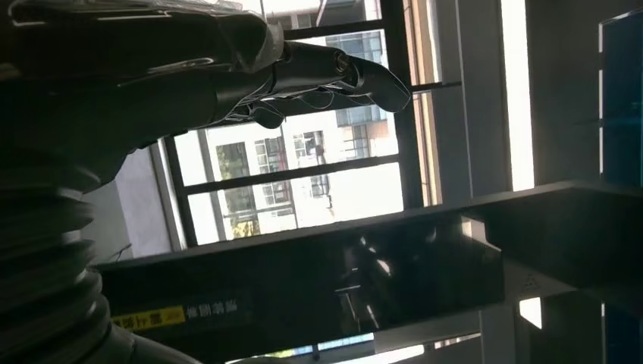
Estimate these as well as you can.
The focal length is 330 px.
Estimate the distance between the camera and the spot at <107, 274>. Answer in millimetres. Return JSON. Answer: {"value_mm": 306}
